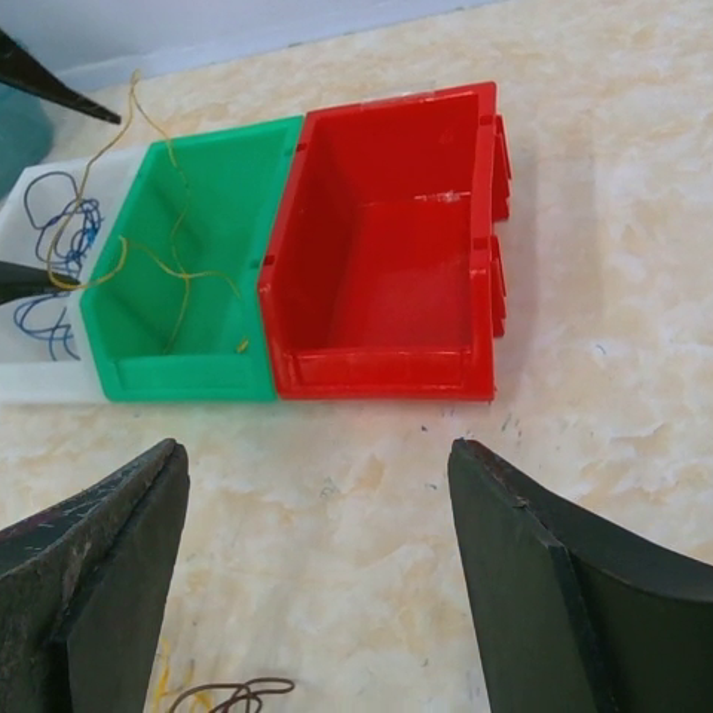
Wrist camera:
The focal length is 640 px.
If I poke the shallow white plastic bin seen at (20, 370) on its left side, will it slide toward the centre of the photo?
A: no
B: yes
B
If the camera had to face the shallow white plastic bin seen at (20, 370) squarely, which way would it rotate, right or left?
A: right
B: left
B
